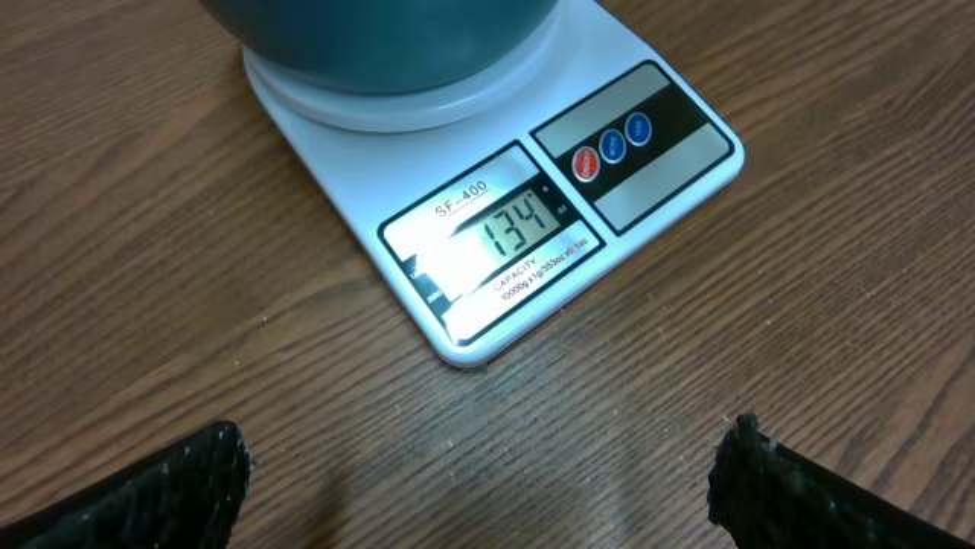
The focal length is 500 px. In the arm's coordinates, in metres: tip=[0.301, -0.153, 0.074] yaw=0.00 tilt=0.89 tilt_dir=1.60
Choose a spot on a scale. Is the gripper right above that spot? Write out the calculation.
Scale: pixel (399, 144)
Spot straight below the gripper: (493, 474)
Error right in the picture ≈ -0.038 m
Error up in the picture ≈ 0.121 m
Picture right, in the arm's axes = (cos(yaw), sin(yaw)) = (cos(0.00), sin(0.00)) = (1.000, 0.000)
Picture up, in the arm's axes = (-sin(yaw), cos(yaw)) = (0.000, 1.000)
Move = error right · picture right + error up · picture up = -0.038 · (1.000, 0.000) + 0.121 · (0.000, 1.000) = (-0.038, 0.121) m
New position = tip + move = (0.301, -0.153) + (-0.038, 0.121) = (0.263, -0.032) m
Distance to move = √((-0.038)² + 0.121²) = 0.127 m
Lined up (within 0.02 m)? 0.127 ≥ 0.02, so no
